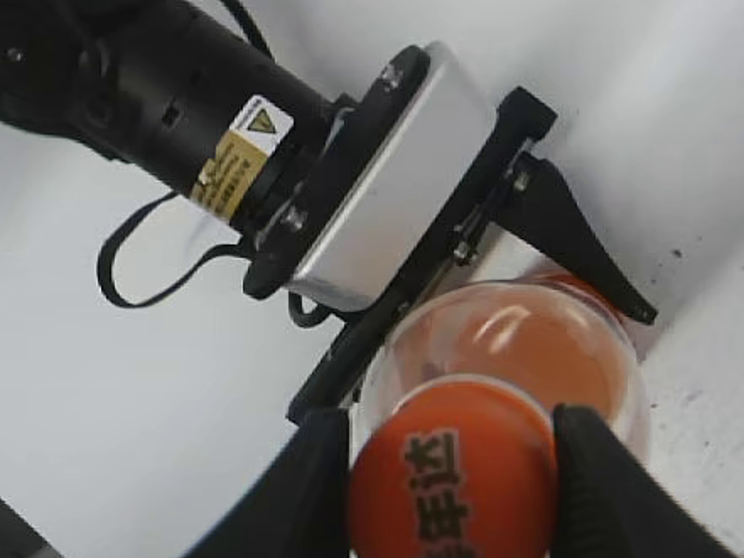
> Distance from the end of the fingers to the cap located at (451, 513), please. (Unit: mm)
13 mm in a straight line.
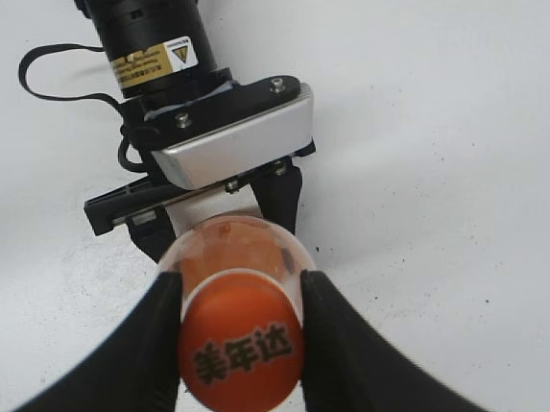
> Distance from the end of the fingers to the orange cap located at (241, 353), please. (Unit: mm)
24 mm in a straight line.
